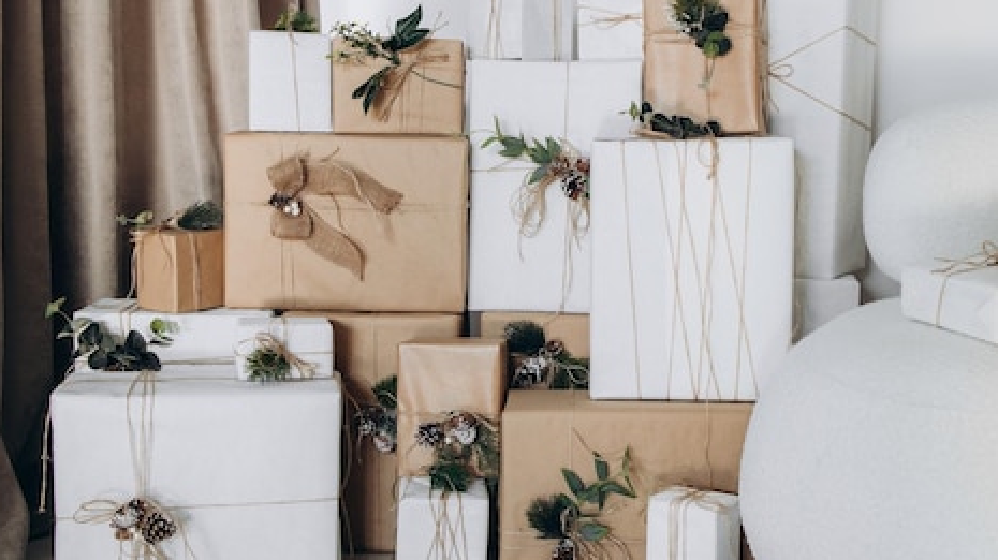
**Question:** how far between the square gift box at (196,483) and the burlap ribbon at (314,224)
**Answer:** ~50 cm.

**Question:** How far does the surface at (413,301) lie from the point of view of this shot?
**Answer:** ~335 cm.

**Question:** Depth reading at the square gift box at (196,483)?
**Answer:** ~312 cm.

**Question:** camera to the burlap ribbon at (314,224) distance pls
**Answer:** ~331 cm.

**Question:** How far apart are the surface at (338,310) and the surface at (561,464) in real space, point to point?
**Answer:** ~52 cm.

